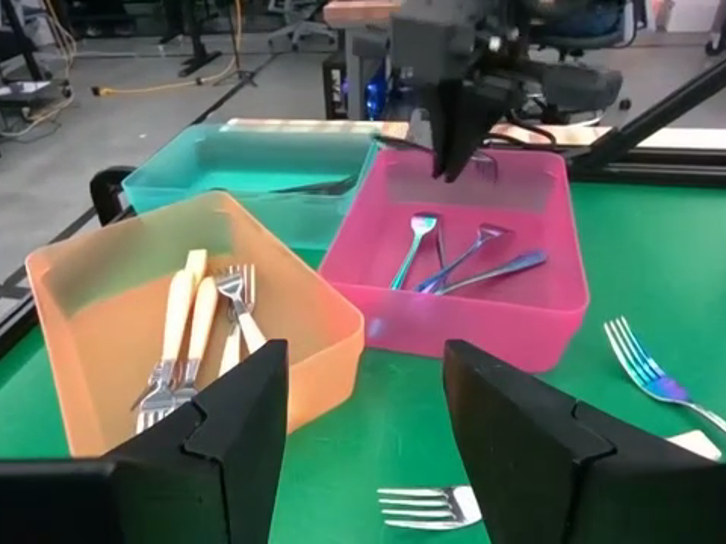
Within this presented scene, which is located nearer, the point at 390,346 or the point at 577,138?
the point at 390,346

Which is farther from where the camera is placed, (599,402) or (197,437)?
(599,402)

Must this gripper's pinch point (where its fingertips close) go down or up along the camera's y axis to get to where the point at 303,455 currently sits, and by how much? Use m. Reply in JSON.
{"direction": "down", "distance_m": 0.099}

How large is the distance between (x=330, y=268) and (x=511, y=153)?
0.251 m

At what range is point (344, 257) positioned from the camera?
1.361 ft

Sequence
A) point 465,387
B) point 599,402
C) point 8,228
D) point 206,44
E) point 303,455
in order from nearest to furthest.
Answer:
point 465,387
point 303,455
point 599,402
point 8,228
point 206,44

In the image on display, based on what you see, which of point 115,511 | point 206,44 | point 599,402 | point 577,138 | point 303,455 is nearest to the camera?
point 115,511

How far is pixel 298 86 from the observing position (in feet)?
11.655

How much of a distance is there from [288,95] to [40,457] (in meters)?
3.402

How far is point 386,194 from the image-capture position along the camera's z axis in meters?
0.553

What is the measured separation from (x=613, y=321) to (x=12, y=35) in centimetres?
459.5

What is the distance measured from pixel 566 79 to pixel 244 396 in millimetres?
297

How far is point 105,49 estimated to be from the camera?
15.829 ft

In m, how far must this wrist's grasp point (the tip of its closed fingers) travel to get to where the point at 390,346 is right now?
0.279

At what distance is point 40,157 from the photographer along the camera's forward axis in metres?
2.799

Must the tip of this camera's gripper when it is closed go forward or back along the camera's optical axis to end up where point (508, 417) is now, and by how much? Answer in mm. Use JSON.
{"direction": "back", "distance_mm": 32}

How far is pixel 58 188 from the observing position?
246.2 centimetres

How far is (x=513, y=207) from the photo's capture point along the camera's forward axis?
0.542 meters

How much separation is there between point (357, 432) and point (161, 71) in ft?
14.906

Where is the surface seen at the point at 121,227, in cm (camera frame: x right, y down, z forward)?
(-21.6, -4.0, 42.1)

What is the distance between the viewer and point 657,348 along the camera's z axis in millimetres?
385

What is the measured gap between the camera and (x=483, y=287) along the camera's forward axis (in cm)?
44.3

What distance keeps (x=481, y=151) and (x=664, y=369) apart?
10.50 inches

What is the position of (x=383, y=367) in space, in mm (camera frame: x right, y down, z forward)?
(14, 73, 374)

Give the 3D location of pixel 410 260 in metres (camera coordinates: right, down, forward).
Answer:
(0.043, -0.010, 0.465)

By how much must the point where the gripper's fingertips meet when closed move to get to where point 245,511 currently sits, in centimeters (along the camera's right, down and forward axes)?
(-1.8, 1.5, -4.1)

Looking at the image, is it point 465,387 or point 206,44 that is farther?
point 206,44
